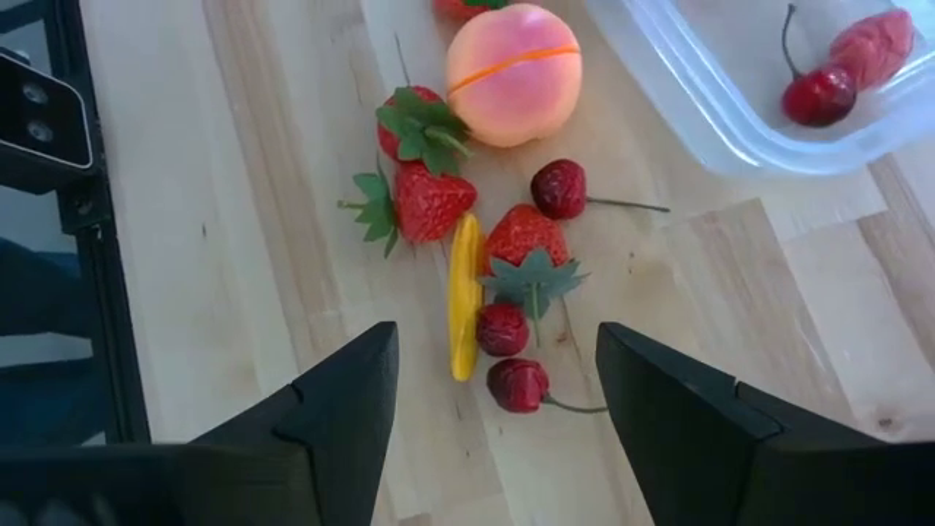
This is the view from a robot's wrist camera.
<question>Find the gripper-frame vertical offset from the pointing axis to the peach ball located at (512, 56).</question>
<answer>The up/down offset of the peach ball located at (512, 56) from the tool axis, in the gripper's own frame, is 0.064 m up.</answer>
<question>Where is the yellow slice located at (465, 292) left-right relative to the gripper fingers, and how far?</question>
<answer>Measured left/right from the fingertips, the yellow slice located at (465, 292) sits 0.011 m to the left.</answer>
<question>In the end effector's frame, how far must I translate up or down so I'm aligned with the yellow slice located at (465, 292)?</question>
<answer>The TCP, moving up or down in the gripper's frame to center on the yellow slice located at (465, 292), needs to go 0.021 m down.</answer>
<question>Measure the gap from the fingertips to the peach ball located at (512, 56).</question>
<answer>The distance from the fingertips to the peach ball located at (512, 56) is 0.106 m.</answer>
